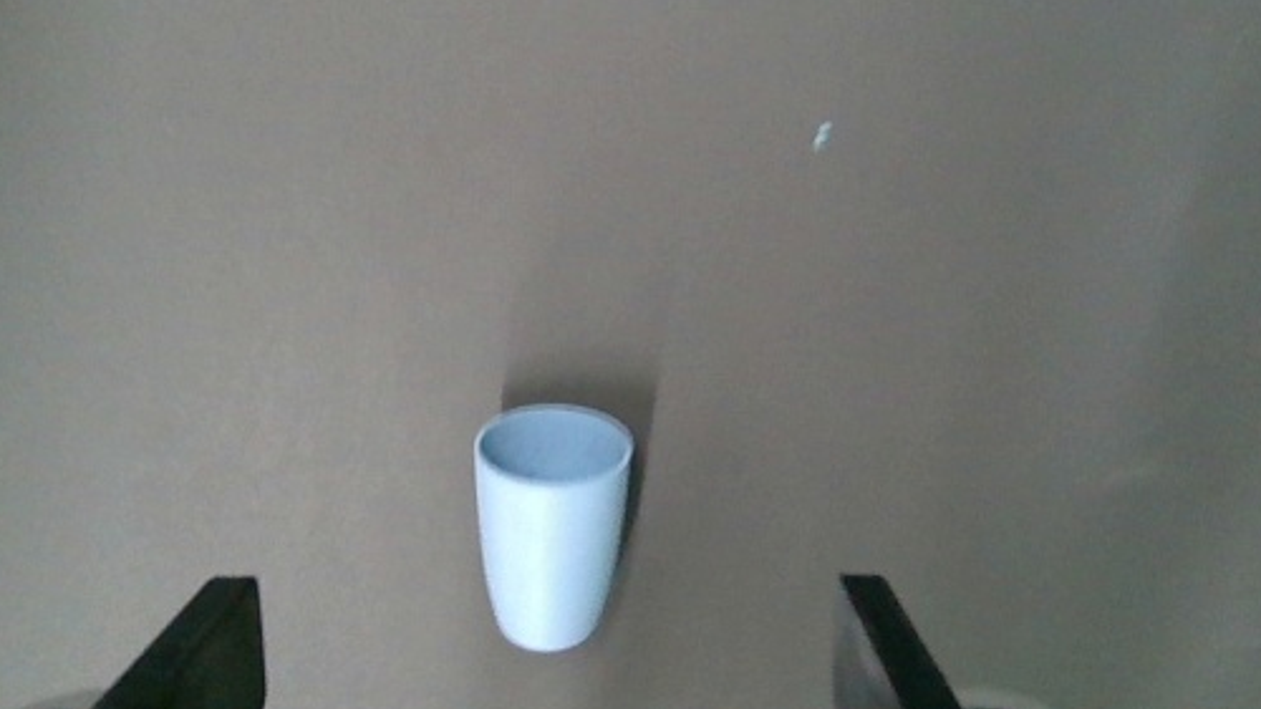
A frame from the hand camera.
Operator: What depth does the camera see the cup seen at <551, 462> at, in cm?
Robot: 50.7
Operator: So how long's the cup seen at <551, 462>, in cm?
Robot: 12.3
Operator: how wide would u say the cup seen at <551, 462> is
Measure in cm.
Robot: 6.9
